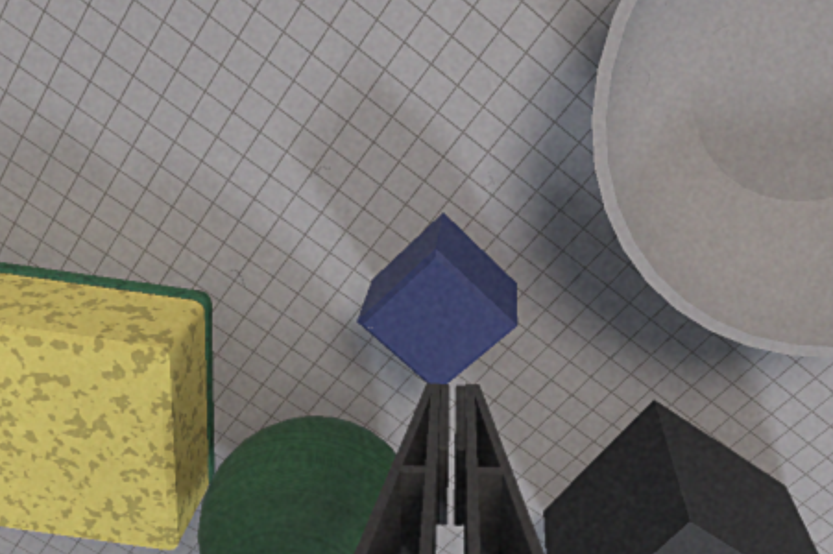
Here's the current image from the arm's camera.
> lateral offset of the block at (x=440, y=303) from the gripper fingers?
Left by 0.4 cm.
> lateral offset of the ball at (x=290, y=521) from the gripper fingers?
Left by 4.3 cm.
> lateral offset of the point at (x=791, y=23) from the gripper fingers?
Right by 8.1 cm.
